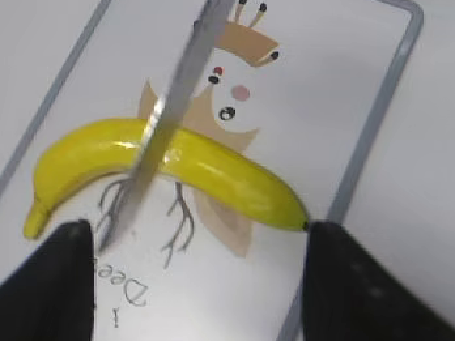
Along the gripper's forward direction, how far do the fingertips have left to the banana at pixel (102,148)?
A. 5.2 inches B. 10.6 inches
B. 10.6 inches
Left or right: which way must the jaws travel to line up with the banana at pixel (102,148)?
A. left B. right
A. left
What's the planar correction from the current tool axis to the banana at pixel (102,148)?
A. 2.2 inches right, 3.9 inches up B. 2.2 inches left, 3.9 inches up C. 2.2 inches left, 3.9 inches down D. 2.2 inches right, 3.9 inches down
C. 2.2 inches left, 3.9 inches down
